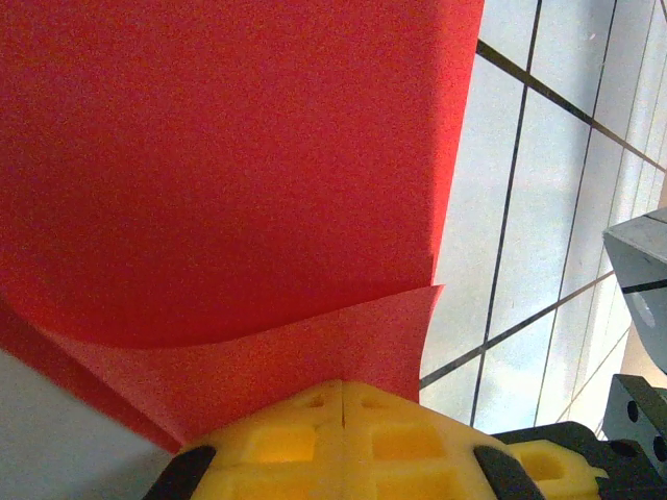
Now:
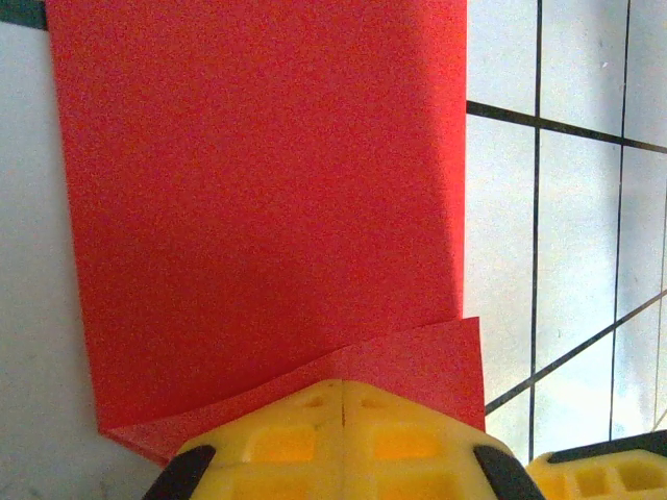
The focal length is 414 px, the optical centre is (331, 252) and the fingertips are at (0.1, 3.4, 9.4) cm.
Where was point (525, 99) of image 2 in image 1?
[520, 48]
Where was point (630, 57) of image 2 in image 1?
[611, 39]
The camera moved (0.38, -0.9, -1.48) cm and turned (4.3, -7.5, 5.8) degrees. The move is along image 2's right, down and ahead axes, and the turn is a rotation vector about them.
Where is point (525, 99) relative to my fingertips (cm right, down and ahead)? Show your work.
Match in image 1: (520, 48)
Lens distortion: small
With the camera's turn undone = (520, 48) rotated by (-4.3, 7.5, -5.8) degrees = (560, 52)
Shift in y = 52 − 99 = -47 px
Pixels from centre = 52 − 252 = -200 px
Depth = (focal length × move down − pixels from centre × move ahead) / shift = (414 × (-0.9) − (-200) × (-1.48)) / (-47) = (-372.6 − 296) / (-47) = -668.6 / (-47) = 14.2 cm
Right of the camera = (x − centre x) × depth / focal length = (525 − 331) × 14.2 / 414 = 6.7 cm
Down from the camera = (y − centre y) × depth / focal length = (99 − 252) × 14.2 / 414 = -5.2 cm
From the fingertips = (right, down, depth) − fingertips = (6.7, -5.2, 14.2) − (0.1, 3.4, 9.4) = (6.6, -8.6, 4.8) cm
Between the fingers? no
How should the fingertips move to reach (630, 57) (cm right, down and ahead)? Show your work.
Match in image 1: (611, 39)
Lens distortion: small
With the camera's turn undone = (611, 39) rotated by (-4.3, 7.5, -5.8) degrees = (660, 27)
Shift in x = 660 − 630 = 30 px
Pixels from centre = 660 − 331 = 329 px
Depth = (focal length × move right − pixels from centre × move ahead) / shift = (414 × 0.38 − 329 × (-1.48)) / 30 = (157.32 − (-486.92)) / 30 = 644.24 / 30 = 21.5 cm
Right of the camera ≈ 15.7 cm
Down from the camera ≈ -10.3 cm
From the fingertips = (right, down, depth) − fingertips = (15.7, -10.3, 21.5) − (0.1, 3.4, 9.4) = (15.6, -13.7, 12.1) cm
Between the fingers? no
